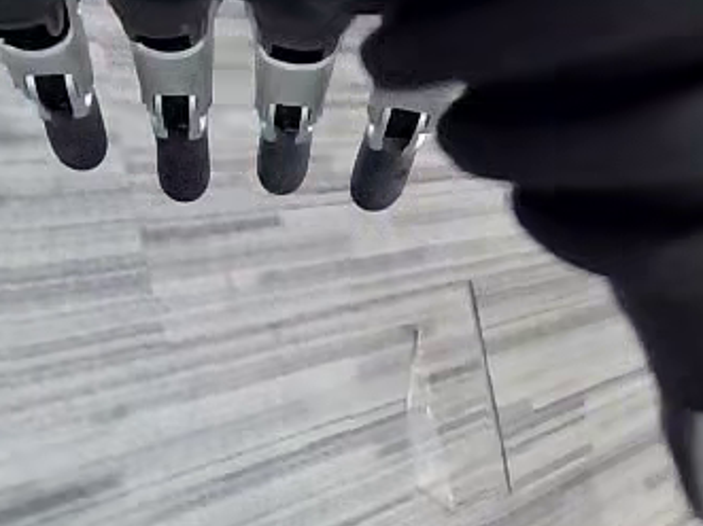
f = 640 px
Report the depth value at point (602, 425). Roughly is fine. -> 40 inches
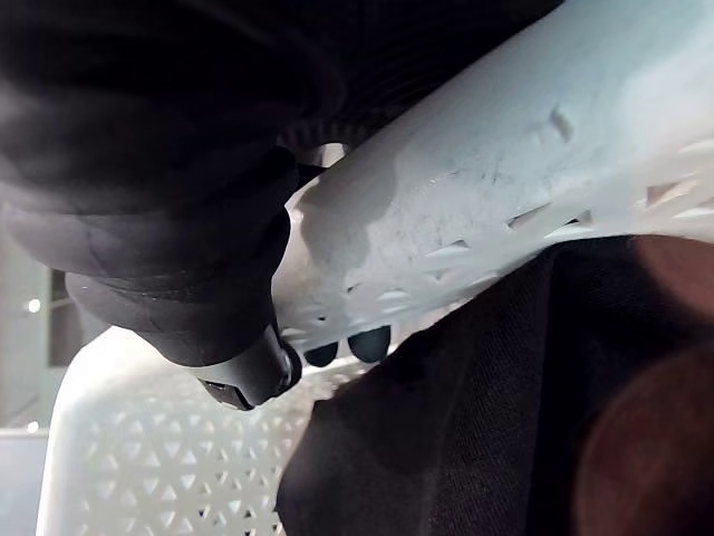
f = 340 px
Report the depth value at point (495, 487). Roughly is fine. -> 3 inches
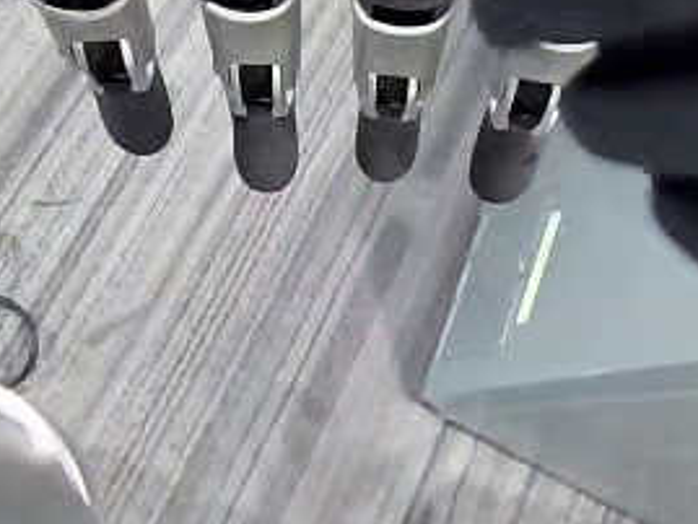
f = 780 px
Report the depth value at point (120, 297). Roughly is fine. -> 23 inches
